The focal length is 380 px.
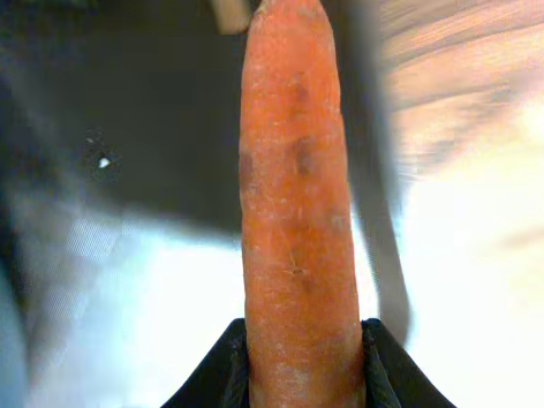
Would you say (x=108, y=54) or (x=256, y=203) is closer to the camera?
(x=256, y=203)

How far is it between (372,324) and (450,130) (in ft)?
0.243

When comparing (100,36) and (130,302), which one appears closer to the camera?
(100,36)

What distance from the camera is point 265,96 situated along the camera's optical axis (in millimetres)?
79

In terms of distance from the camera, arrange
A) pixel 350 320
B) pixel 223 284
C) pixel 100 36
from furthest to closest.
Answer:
1. pixel 223 284
2. pixel 100 36
3. pixel 350 320

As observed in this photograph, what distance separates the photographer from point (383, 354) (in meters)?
0.070

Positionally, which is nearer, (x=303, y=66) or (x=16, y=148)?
(x=303, y=66)

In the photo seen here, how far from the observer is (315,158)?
0.077 metres

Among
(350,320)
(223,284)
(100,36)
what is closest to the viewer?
(350,320)

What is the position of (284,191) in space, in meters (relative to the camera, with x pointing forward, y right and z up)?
(0.076, 0.003, 0.002)

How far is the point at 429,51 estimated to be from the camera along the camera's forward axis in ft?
0.369

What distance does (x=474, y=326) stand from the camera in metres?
0.150

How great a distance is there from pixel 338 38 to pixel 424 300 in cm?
10.2

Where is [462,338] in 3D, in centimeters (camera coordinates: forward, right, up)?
(15.2, 8.2, -5.7)

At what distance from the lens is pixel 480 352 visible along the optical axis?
6.11 inches

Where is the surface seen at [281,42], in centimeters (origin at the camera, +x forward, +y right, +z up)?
(7.9, 0.2, 3.4)

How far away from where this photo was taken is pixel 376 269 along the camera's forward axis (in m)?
0.135

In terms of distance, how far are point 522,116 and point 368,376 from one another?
10.5cm

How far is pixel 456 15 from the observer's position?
0.109 meters

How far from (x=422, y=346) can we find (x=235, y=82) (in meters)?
0.127

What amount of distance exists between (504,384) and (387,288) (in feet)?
0.284

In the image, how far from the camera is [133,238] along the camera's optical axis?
0.409ft
